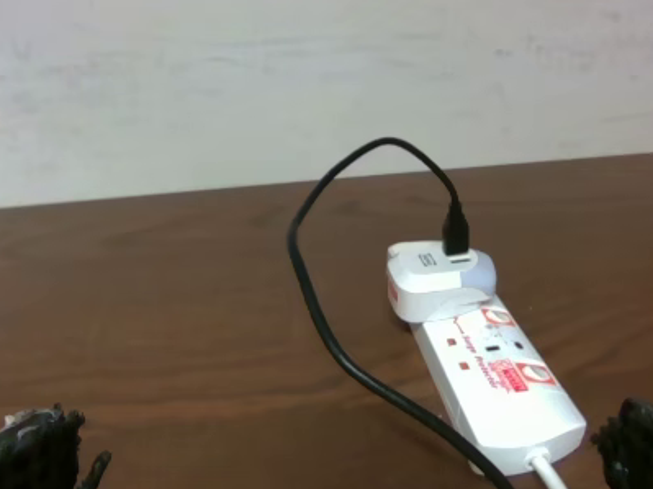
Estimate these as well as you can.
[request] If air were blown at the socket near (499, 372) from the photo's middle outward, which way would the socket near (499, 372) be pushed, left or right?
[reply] right
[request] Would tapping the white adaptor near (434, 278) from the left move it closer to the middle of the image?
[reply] no
